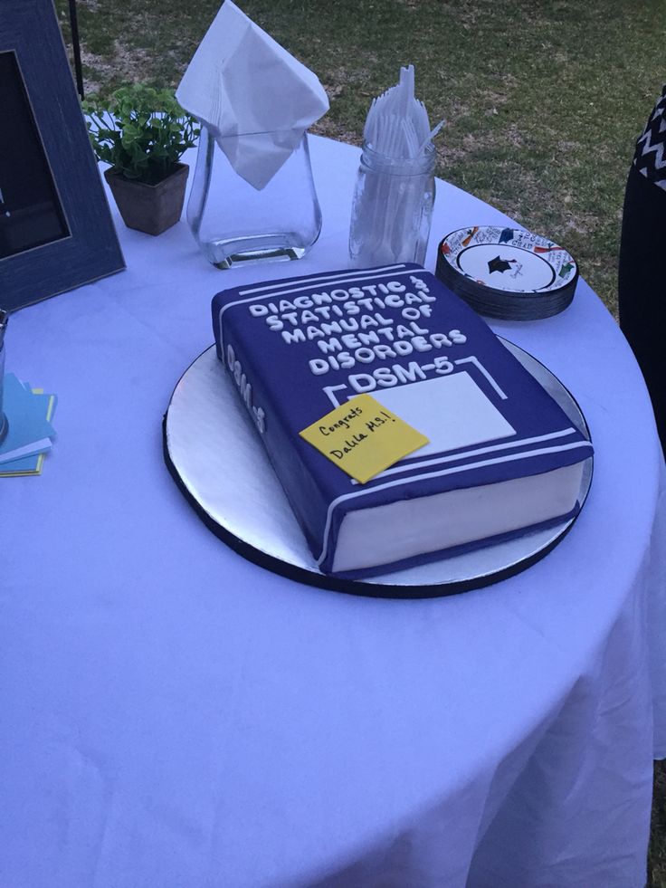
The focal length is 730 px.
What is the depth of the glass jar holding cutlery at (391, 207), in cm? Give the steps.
Edges: (366, 146), (366, 268)
Real span ≈ 13.5 cm
Span in the image = 268 − 146 = 122 px
Depth = focal length × real span / span in the image = 730 × 13.5 / 122 = 80.8 cm
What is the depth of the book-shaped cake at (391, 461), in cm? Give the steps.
Edges: (343, 271), (474, 548)
Real span ≈ 23.6 cm
Span in the image = √((474 − 343)² + (548 − 271)²) = 306 px
Depth = focal length × real span / span in the image = 730 × 23.6 / 306 = 56.3 cm
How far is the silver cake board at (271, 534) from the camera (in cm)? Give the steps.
Edges: (170, 474), (593, 464)
Real span ≈ 33.3 cm
Span in the image = √((593 − 170)² + (474 − 464)²) = 423 px
Depth = focal length × real span / span in the image = 730 × 33.3 / 423 = 57.5 cm
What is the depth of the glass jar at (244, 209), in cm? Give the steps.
Edges: (211, 133), (212, 264)
Real span ≈ 16.0 cm
Span in the image = √((212 − 211)² + (264 − 133)²) = 131 px
Depth = focal length × real span / span in the image = 730 × 16.0 / 131 = 89.2 cm
